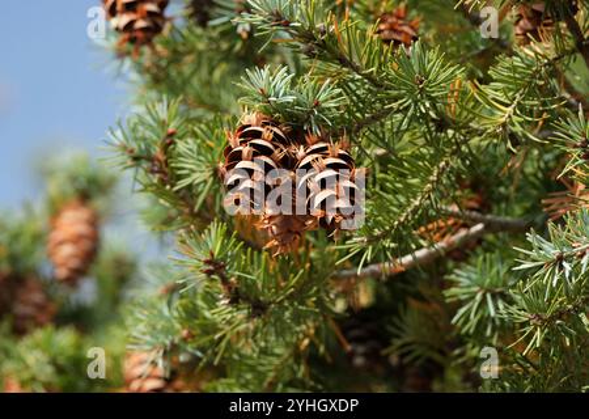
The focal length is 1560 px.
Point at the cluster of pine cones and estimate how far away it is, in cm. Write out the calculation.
Pixel: (300, 190)
Edge pixels: (228, 144), (348, 216)
Size in the image = √((348 − 228)² + (216 − 144)²) = 140 px
Actual size ≈ 7.2 cm
Depth = focal length × actual size ÷ size in the image = 1560 × 7.2 ÷ 140 = 80.2 cm
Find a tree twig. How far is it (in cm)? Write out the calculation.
Pixel: (437, 248)
Edge pixels: (338, 279), (529, 221)
Size in the image = √((529 − 338)² + (279 − 221)²) = 200 px
Actual size ≈ 11.8 cm
Depth = focal length × actual size ÷ size in the image = 1560 × 11.8 ÷ 200 = 92.0 cm
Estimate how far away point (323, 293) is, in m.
0.93
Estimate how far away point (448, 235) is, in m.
0.94
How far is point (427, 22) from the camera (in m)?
0.98
